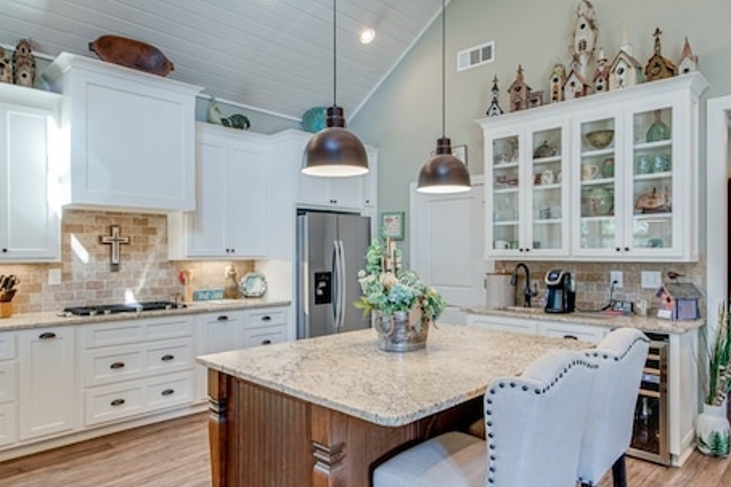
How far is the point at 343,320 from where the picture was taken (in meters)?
5.06

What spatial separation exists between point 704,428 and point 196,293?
401cm

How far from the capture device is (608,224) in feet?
12.5

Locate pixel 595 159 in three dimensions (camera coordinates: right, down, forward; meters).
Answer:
(1.70, -0.62, 3.89)

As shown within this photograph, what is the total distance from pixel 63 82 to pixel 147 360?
2133 millimetres

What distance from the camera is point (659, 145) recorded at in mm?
3578

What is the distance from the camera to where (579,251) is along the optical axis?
3908mm

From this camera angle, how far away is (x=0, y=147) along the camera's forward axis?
3.40m

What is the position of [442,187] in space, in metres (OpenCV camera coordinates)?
(0.42, -0.31, 2.83)

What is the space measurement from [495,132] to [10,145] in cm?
366

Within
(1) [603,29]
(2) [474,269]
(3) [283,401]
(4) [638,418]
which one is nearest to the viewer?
(3) [283,401]

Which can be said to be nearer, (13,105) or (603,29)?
(13,105)

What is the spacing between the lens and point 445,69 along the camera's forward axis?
515cm

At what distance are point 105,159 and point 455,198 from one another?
311cm

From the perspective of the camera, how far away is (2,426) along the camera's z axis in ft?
10.3

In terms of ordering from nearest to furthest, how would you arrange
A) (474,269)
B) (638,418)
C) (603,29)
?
(638,418) → (603,29) → (474,269)

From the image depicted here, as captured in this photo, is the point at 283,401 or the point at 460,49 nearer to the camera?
the point at 283,401

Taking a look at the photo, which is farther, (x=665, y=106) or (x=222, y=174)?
(x=222, y=174)

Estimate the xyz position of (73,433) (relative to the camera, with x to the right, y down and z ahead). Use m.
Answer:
(-2.05, 1.33, 3.48)

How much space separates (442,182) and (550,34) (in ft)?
7.98

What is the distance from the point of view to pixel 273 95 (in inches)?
206

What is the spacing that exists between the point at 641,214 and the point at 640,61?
1.18 m

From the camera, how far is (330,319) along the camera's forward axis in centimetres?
499
